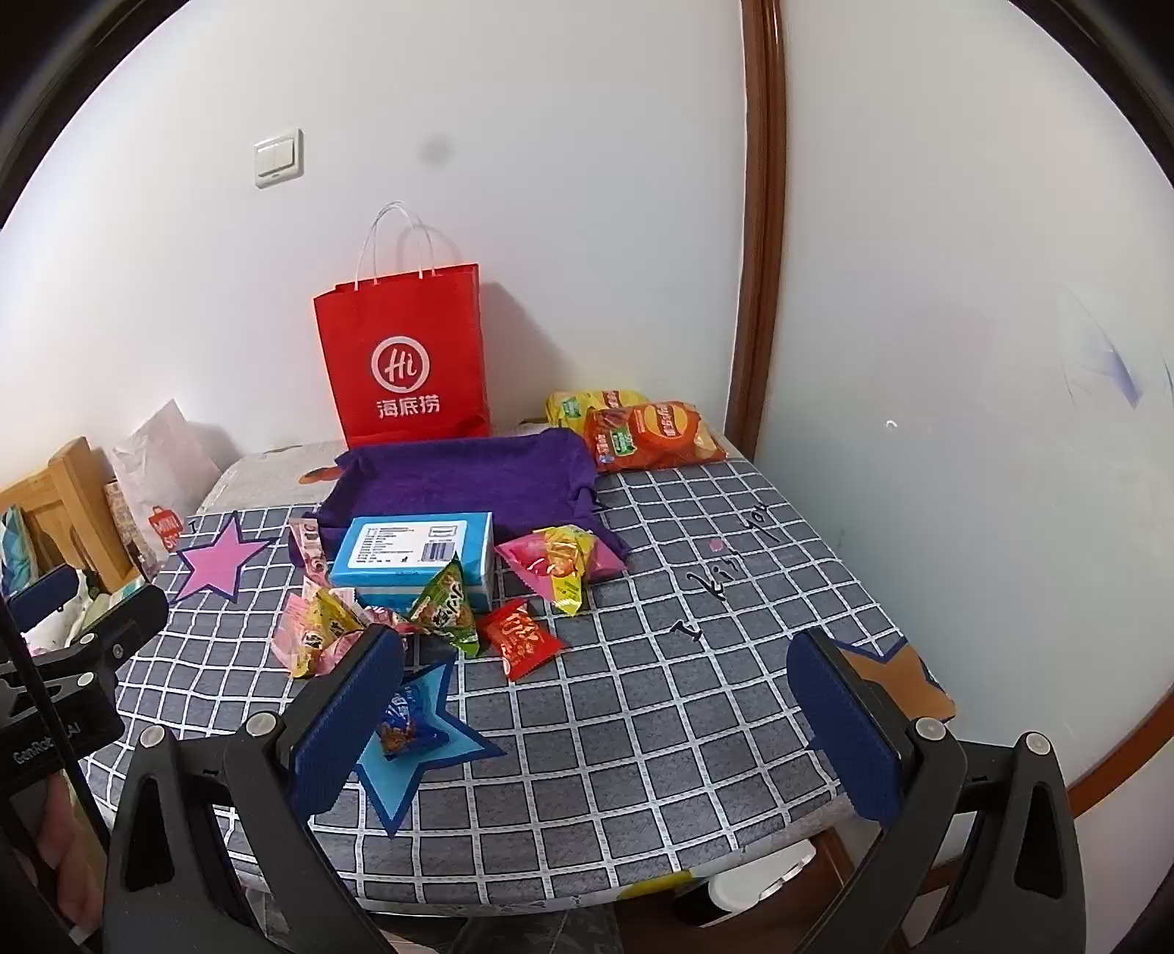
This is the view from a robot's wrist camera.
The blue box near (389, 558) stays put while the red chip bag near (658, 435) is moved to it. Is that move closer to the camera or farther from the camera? closer
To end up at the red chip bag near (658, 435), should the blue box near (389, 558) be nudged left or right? right
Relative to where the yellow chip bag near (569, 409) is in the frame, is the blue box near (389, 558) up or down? down
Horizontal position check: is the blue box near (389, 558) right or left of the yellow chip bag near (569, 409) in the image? left
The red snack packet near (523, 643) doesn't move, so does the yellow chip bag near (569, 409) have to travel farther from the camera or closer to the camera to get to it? closer
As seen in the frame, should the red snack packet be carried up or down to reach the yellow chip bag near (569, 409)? up
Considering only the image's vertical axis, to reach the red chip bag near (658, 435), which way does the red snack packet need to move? up
